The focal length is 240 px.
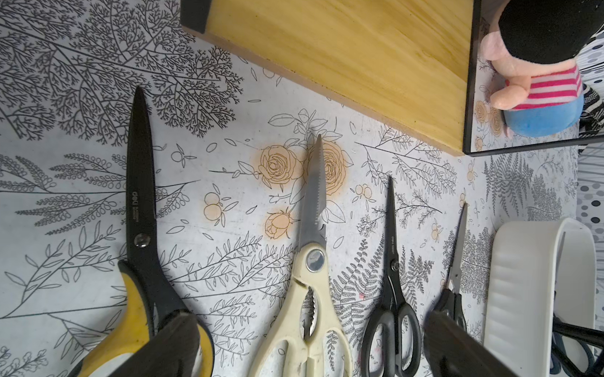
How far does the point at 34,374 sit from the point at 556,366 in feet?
1.791

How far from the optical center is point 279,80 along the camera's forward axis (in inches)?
6.80

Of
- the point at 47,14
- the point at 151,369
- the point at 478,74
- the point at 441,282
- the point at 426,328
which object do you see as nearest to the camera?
the point at 151,369

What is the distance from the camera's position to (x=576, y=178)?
0.521 metres

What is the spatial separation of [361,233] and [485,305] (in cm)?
24.2

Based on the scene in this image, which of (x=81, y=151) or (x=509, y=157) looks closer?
(x=81, y=151)

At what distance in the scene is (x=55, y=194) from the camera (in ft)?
0.384

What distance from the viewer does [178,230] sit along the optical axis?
14.2 centimetres

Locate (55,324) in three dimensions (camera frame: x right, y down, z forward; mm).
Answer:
(-115, 59, 117)

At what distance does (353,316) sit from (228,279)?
4.45 inches

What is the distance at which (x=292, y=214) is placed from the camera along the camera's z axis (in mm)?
179

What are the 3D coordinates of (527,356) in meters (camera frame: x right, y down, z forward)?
(0.249, 0.173, 0.269)

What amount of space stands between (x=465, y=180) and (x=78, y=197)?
1.157 ft

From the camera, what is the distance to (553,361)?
34.0 centimetres

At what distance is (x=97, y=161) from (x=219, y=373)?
13.4 cm

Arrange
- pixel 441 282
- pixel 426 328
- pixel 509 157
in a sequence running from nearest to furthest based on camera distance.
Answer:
1. pixel 426 328
2. pixel 441 282
3. pixel 509 157

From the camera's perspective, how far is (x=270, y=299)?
0.559ft

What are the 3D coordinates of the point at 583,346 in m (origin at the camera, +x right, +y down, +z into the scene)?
(0.376, 0.198, 0.324)

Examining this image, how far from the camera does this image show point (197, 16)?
0.394 feet

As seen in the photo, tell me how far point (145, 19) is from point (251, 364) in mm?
203

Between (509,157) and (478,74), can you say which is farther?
(509,157)

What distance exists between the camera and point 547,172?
17.25 inches

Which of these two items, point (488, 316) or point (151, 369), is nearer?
point (151, 369)
